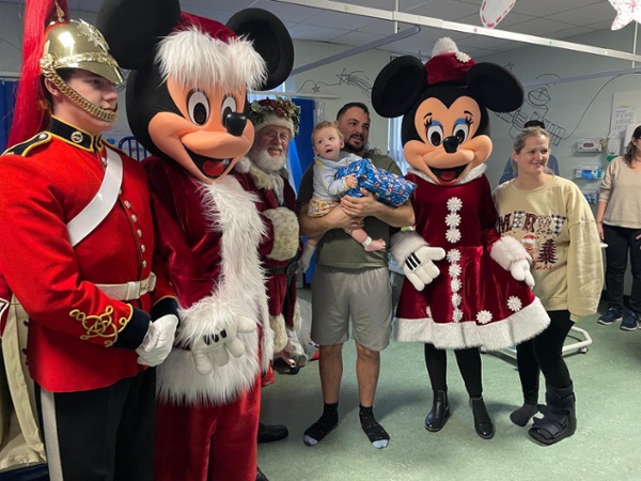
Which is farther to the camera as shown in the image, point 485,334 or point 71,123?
point 485,334

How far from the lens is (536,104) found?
5.35 m

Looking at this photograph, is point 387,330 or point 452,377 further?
point 452,377

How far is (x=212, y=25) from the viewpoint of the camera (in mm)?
1440

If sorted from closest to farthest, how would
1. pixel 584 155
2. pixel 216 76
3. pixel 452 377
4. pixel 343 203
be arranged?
pixel 216 76, pixel 343 203, pixel 452 377, pixel 584 155

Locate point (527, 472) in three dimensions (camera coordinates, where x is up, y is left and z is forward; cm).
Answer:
(-97, -86, 204)

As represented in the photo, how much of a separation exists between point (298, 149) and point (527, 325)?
2910mm

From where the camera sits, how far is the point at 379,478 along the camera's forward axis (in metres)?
2.00

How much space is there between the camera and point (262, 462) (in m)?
2.12

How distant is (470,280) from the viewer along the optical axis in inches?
83.6

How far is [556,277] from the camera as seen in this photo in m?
2.15

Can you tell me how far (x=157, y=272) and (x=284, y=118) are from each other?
0.80m

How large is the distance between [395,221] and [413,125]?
16.6 inches

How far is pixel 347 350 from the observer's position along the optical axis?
3.40 metres

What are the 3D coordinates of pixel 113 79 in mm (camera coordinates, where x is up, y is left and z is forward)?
(379, 487, 1154)

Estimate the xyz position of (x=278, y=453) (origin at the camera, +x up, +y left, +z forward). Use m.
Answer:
(-0.95, 0.19, 2.18)

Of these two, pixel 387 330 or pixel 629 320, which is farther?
pixel 629 320

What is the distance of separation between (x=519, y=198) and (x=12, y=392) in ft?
6.52

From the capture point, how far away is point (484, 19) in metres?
2.27

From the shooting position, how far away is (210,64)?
4.41 ft

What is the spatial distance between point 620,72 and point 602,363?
189 centimetres

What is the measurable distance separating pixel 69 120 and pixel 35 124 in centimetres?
9

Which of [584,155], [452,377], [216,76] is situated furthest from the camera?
[584,155]
